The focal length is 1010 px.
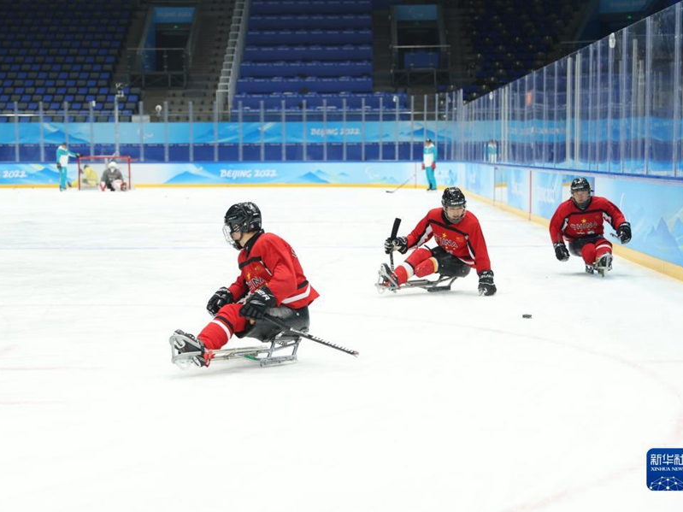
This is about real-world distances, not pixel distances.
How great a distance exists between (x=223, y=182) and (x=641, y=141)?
22.0 meters

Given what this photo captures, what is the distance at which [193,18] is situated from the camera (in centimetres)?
4110

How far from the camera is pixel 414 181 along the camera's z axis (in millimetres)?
30848

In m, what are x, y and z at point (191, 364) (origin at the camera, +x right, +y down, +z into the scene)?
(-0.75, 0.54, 5.06)

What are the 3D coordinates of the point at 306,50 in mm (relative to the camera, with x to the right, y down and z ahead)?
(-1379, -8109, 39821)

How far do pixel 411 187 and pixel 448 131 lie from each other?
2.02m

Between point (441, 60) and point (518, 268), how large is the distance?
2871 centimetres

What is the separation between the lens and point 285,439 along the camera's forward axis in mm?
3853

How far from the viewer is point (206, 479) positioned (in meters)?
3.38

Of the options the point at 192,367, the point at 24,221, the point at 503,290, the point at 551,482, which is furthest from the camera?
the point at 24,221

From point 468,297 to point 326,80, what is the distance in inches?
1184

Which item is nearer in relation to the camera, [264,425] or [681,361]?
[264,425]

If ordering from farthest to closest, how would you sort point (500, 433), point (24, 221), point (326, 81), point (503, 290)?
point (326, 81) → point (24, 221) → point (503, 290) → point (500, 433)

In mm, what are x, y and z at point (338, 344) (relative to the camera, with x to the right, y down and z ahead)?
(-15, 515, 5918)

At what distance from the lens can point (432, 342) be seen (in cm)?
600

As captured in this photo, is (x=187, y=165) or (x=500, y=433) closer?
(x=500, y=433)

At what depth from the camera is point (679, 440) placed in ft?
12.4

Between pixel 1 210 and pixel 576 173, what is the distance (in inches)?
471

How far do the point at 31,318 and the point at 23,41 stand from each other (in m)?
35.3

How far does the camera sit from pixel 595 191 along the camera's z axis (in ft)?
40.2

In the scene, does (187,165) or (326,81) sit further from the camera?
(326,81)

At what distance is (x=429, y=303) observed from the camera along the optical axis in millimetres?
7657

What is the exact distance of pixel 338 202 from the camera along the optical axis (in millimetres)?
22829
